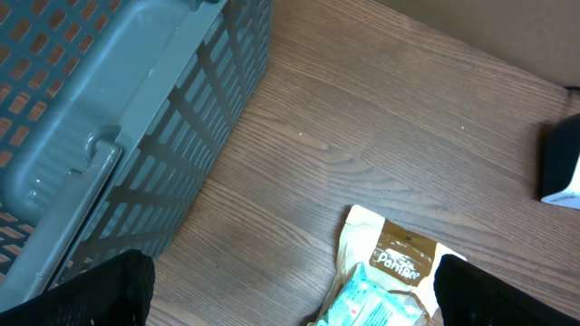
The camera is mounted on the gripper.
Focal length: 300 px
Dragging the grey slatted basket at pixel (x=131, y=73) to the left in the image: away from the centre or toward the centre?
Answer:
Away from the centre.
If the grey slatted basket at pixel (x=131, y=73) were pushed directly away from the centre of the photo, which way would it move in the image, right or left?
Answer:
Left.
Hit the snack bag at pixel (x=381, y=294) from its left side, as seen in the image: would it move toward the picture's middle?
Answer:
No.
